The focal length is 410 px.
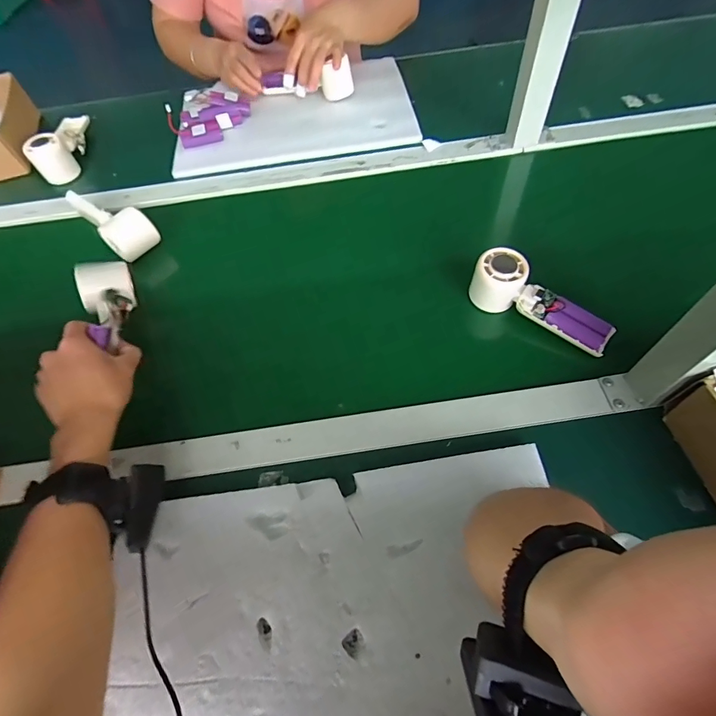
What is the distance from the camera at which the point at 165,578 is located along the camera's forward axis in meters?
0.357

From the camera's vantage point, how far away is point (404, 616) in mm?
327

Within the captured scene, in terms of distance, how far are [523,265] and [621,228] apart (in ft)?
1.099

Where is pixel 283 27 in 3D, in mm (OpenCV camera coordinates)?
(-148, -657, 841)

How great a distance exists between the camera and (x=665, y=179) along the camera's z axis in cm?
50.7

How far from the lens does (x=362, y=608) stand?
0.333 m

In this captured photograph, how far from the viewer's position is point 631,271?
63.4cm

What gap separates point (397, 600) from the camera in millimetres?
333

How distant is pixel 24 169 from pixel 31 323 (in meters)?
0.766

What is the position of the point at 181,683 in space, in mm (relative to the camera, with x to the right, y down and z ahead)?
(-137, 254, 314)

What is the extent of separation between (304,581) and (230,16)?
1024 millimetres

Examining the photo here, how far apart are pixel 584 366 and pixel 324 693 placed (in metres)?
0.403

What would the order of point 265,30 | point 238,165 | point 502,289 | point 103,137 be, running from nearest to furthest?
1. point 502,289
2. point 238,165
3. point 103,137
4. point 265,30

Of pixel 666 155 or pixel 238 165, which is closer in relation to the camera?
pixel 666 155

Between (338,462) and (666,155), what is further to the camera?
(666,155)

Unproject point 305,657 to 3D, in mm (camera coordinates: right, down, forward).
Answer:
(-42, 239, 319)

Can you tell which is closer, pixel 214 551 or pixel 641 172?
pixel 214 551

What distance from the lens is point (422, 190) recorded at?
0.702 metres

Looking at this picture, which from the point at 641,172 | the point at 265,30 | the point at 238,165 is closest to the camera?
the point at 641,172

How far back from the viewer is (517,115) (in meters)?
0.606

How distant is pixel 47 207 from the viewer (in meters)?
0.634

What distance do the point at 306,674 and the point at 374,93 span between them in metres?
0.827

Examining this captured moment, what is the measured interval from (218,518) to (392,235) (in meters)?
0.540
